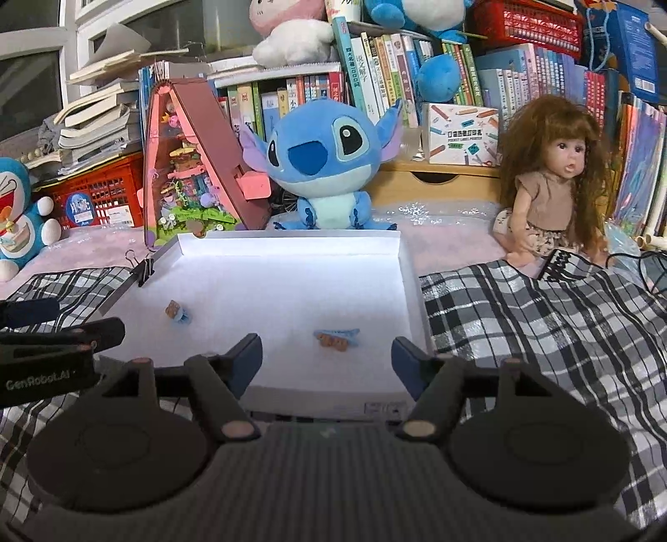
distance the surface at (398, 235) to the surface at (369, 238) (centimetres) ... 3.5
depth reading for the surface at (369, 238) (centimetres) ... 36.4
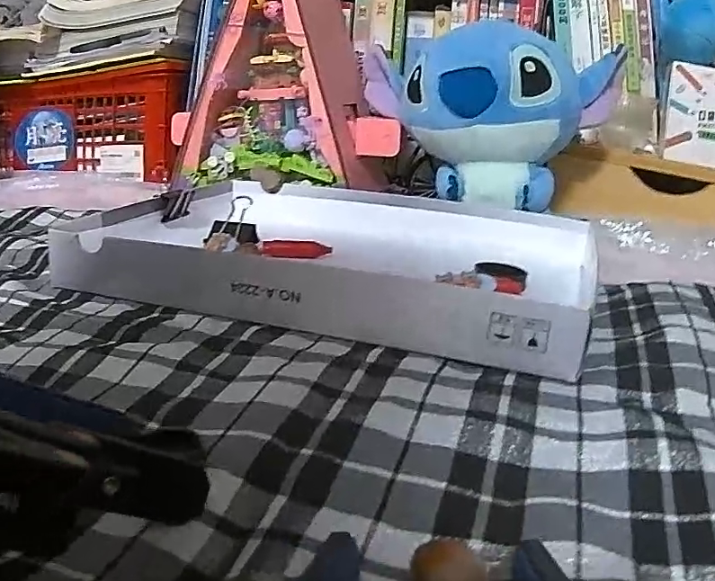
distance the surface at (501, 364) to the surface at (19, 459) (centimetres) ... 22.0
depth reading for the surface at (19, 459) (centimetres) ... 11.1
